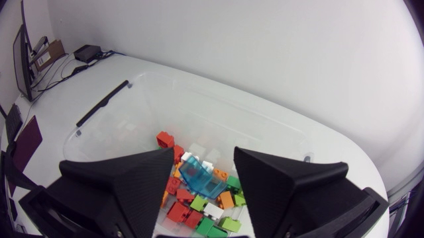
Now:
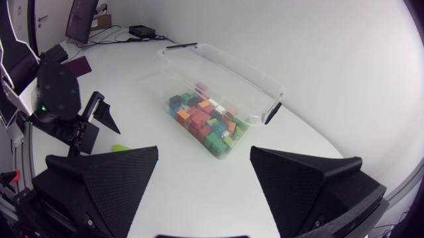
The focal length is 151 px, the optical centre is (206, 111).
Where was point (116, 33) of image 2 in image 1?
[63, 65]
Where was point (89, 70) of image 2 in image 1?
[40, 139]
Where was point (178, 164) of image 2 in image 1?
out of view
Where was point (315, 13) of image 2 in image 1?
out of view
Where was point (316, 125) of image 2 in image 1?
[327, 120]
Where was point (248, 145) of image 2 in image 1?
hidden
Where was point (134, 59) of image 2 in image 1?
[80, 102]
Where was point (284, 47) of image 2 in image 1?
[273, 28]
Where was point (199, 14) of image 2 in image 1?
[140, 10]
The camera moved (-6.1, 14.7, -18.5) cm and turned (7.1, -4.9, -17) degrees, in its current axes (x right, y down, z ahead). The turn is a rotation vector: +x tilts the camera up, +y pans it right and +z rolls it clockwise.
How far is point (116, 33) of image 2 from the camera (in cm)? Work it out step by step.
Match in image 1: (63, 65)
Lens distortion: too large to triangulate
Depth by eye ≈ 96.1 cm
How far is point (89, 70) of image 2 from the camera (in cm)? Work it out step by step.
Match in image 1: (40, 139)
Lens distortion: too large to triangulate
Depth by eye ≈ 51.2 cm
